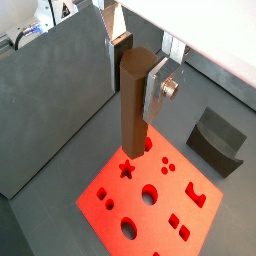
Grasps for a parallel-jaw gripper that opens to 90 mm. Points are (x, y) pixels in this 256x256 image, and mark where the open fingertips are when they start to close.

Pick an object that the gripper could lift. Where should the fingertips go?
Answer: [[227, 153], [233, 177]]

